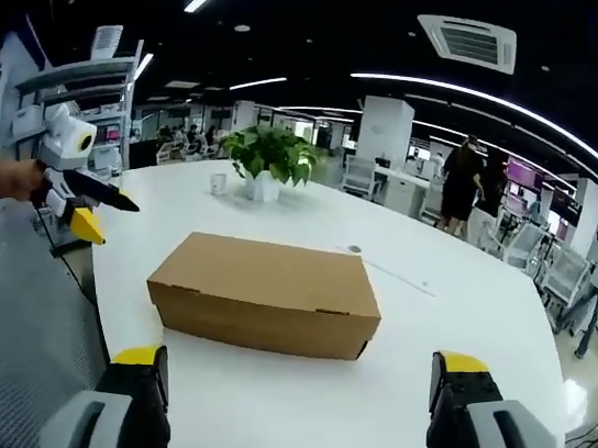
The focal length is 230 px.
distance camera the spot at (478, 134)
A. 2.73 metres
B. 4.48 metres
B.
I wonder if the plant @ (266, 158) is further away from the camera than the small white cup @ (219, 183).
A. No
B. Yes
A.
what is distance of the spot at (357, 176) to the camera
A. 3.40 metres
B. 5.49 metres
A.
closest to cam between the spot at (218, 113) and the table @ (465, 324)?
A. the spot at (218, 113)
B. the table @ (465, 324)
B.
